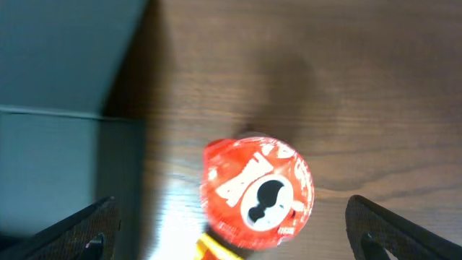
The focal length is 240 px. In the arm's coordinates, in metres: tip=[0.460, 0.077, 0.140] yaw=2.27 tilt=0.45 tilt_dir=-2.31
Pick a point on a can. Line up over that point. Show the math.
Can: at (259, 191)
Spot straight below the gripper: (234, 186)
Gap right in the image ≈ 0.016 m
Gap up in the image ≈ -0.003 m
Image right, in the arm's axes = (cos(yaw), sin(yaw)) = (cos(2.27), sin(2.27)) = (-0.644, 0.765)
Image up, in the arm's axes = (-sin(yaw), cos(yaw)) = (-0.765, -0.644)
Move = gap right · image right + gap up · image up = 0.016 · (-0.644, 0.765) + (-0.003) · (-0.765, -0.644) = (-0.008, 0.014) m
Goal = tip + move = (0.460, 0.077) + (-0.008, 0.014) = (0.452, 0.091) m
Length of the move = √((-0.008)² + 0.014²) = 0.016 m
Lined up before moving (within 0.02 m)? 0.016 < 0.02, so yes
